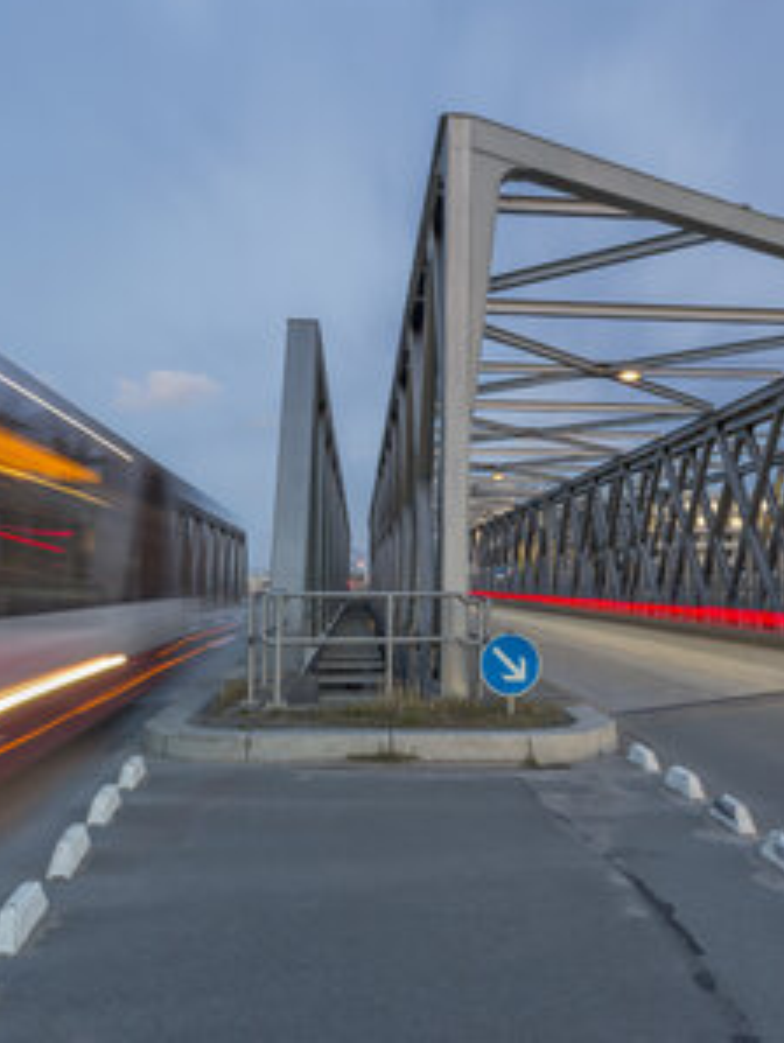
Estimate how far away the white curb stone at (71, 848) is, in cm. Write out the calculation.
Opposite edges: (84, 823), (56, 880)
Actual size ≈ 36.2 cm
Size in the image = √((84 - 56)² + (880 - 823)²) = 64 px
Focal length ≈ 910 px
Depth = focal length × actual size / size in the image = 910 × 36.2 / 64 = 514.7 cm
